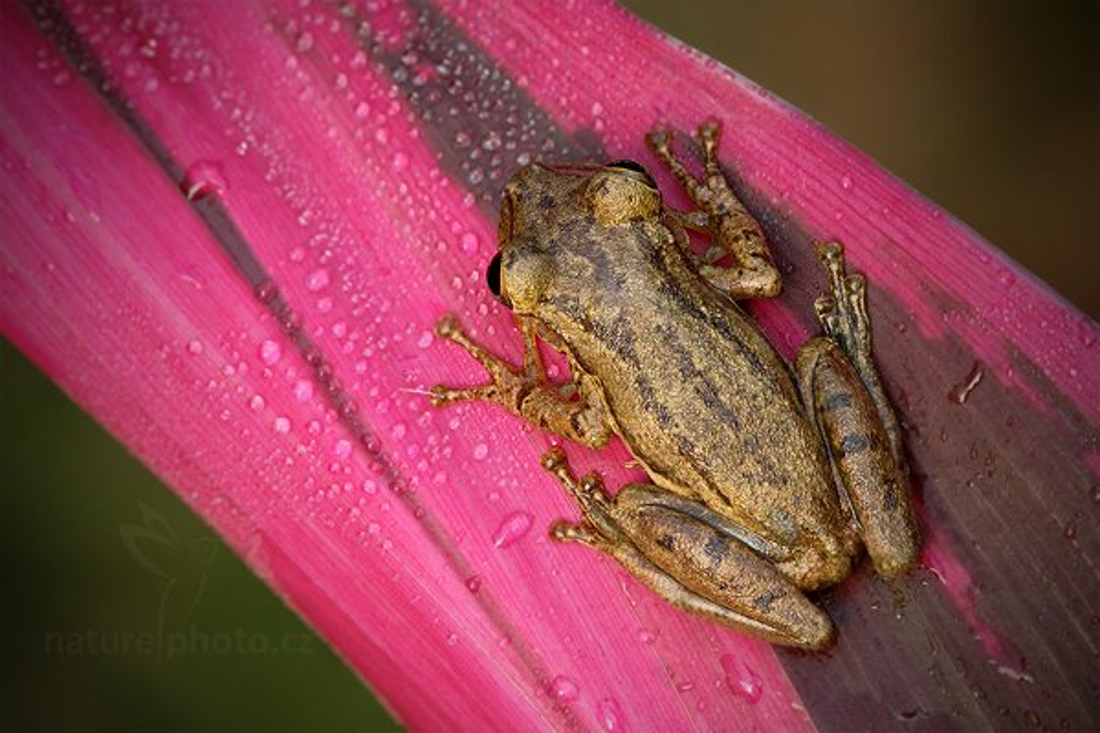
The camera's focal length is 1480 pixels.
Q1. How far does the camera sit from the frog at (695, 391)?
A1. 11.8 cm from the camera.

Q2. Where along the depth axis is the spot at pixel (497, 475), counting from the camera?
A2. About 11.4 cm from the camera.

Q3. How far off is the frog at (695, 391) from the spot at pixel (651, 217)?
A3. Straight line: 1.5 cm.

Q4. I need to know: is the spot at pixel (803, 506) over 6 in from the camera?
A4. no

